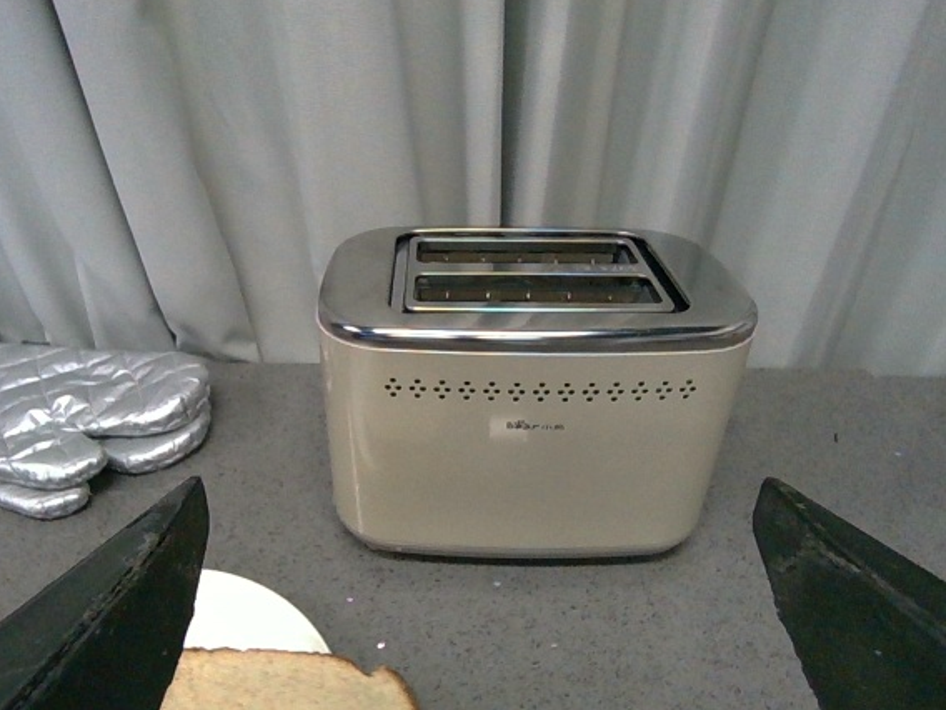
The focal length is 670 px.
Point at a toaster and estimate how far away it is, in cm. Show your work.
Pixel: (530, 384)
Endpoints: (325, 392), (735, 392)
Apparent span = 735 - 325 = 410 px
True span ≈ 23.0 cm
Distance = focal length * true span / apparent span = 670 * 23.0 / 410 = 37.6 cm
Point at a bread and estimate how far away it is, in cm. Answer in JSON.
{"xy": [225, 692], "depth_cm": 33.6}
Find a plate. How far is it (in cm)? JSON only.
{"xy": [240, 614], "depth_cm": 39.2}
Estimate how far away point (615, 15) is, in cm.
51.3
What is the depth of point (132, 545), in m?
0.08
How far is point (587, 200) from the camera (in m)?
0.60
